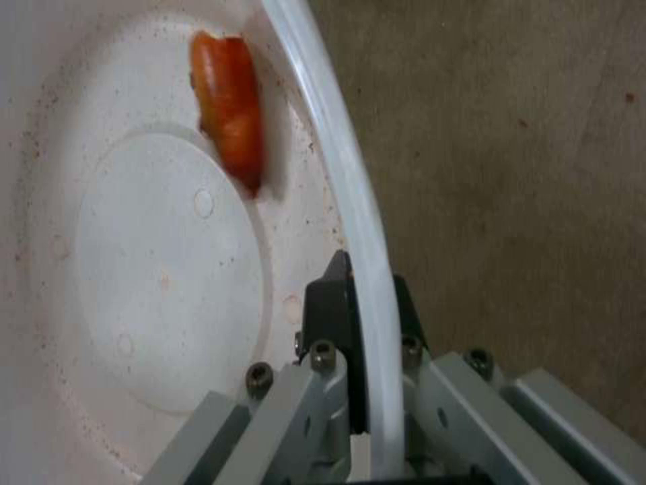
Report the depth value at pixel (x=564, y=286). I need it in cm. 64.7 cm.
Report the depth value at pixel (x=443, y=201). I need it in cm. 70.8 cm.
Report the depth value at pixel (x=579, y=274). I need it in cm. 63.5 cm.
